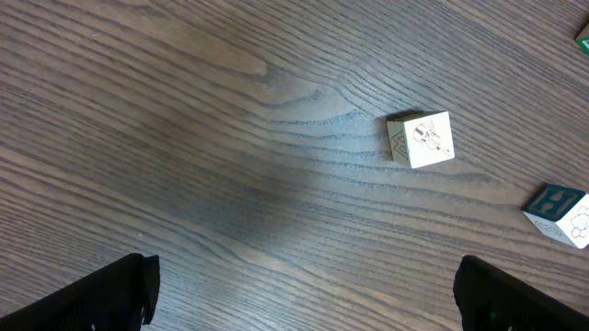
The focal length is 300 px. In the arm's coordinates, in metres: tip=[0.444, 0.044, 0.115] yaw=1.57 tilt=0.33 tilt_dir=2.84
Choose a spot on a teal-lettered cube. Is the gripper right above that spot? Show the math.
Teal-lettered cube: at (555, 210)
Going straight down, the gripper lands at: (277, 189)
Error right in the image ≈ 0.201 m
Error up in the image ≈ -0.012 m
Image right, in the arm's axes = (cos(yaw), sin(yaw)) = (cos(1.57), sin(1.57)) = (0.001, 1.000)
Image up, in the arm's axes = (-sin(yaw), cos(yaw)) = (-1.000, 0.001)
Move = error right × image right + error up × image up = 0.201 × (0.001, 1.000) + (-0.012) × (-1.000, 0.001) = (0.012, 0.201) m
Target = tip + move = (0.444, 0.044) + (0.012, 0.201) = (0.456, 0.245) m
Distance to move = √(0.012² + 0.201²) = 0.201 m
Lined up (within 0.02 m)? 0.201 ≥ 0.02, so no
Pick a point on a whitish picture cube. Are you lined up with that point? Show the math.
Whitish picture cube: at (420, 131)
Going straight down, the gripper lands at: (277, 189)
Error right in the image ≈ 0.088 m
Error up in the image ≈ 0.043 m
Image right, in the arm's axes = (cos(yaw), sin(yaw)) = (cos(1.57), sin(1.57)) = (0.001, 1.000)
Image up, in the arm's axes = (-sin(yaw), cos(yaw)) = (-1.000, 0.001)
Move = error right × image right + error up × image up = 0.088 × (0.001, 1.000) + 0.043 × (-1.000, 0.001) = (-0.043, 0.088) m
Target = tip + move = (0.444, 0.044) + (-0.043, 0.088) = (0.401, 0.132) m
Distance to move = √((-0.043)² + 0.088²) = 0.098 m
Lined up (within 0.02 m)? 0.098 ≥ 0.02, so no
